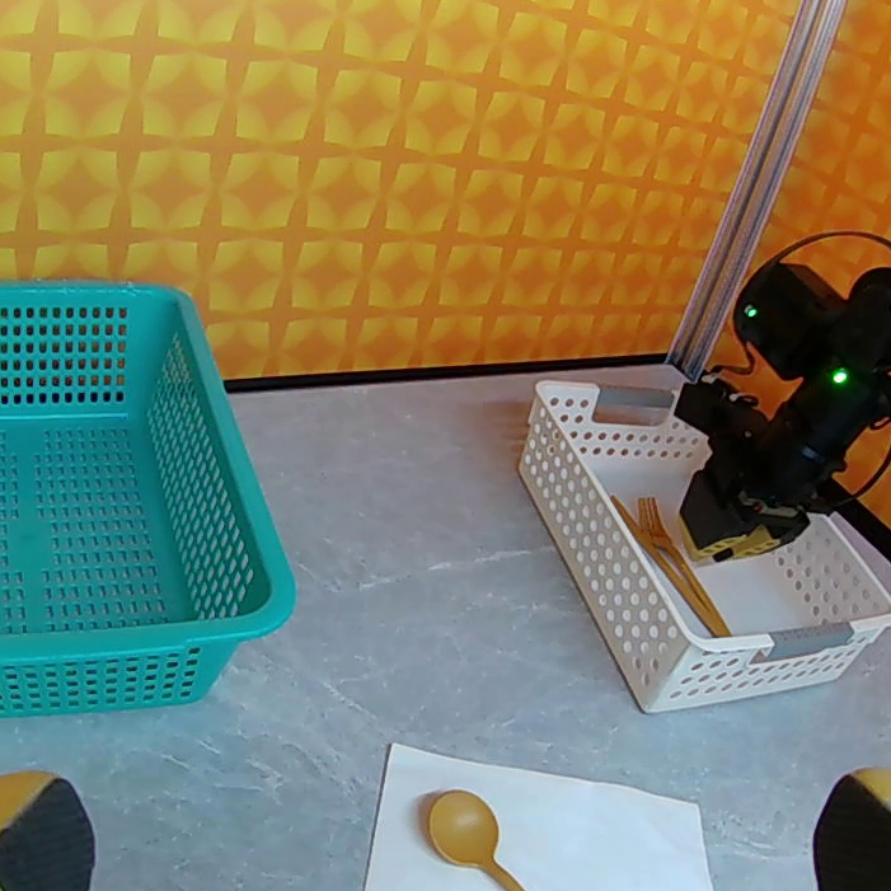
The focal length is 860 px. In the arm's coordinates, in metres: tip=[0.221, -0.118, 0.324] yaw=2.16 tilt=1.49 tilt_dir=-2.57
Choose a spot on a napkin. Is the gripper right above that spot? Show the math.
Napkin: at (614, 858)
Spot straight below the gripper: below the picture
Offset right in the picture ≈ 0.201 m
Offset up in the picture ≈ 0.164 m
Picture right, in the arm's axes = (cos(yaw), sin(yaw)) = (cos(2.16), sin(2.16)) = (-0.556, 0.831)
Picture up, in the arm's axes = (-sin(yaw), cos(yaw)) = (-0.831, -0.556)
Move = offset right × picture right + offset up × picture up = 0.201 × (-0.556, 0.831) + 0.164 × (-0.831, -0.556) = (-0.248, 0.076) m
Target = tip + move = (0.221, -0.118) + (-0.248, 0.076) = (-0.027, -0.042) m
Length of the move = √((-0.248)² + 0.076²) = 0.259 m
Lined up (within 0.02 m)? 0.259 ≥ 0.02, so no
